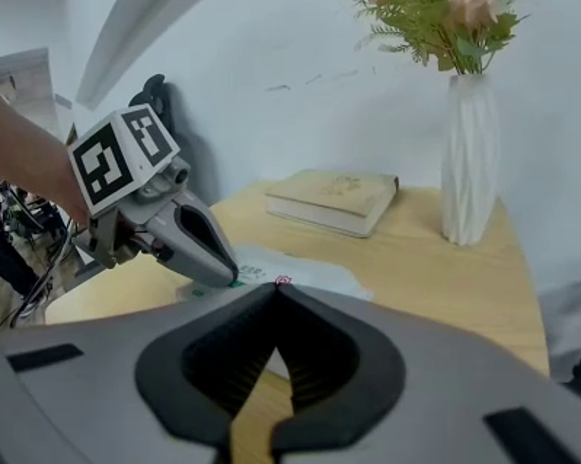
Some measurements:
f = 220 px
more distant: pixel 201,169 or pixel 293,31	Pixel 201,169.
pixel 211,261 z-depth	20.7 centimeters.
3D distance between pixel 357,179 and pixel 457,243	20.6 centimeters.
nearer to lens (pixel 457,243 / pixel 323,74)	Pixel 457,243.
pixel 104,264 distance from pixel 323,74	50.0 centimeters.
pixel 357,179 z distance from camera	39.8 centimeters.
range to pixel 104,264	20.1 centimeters.
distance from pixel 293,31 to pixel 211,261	49.7 centimeters.
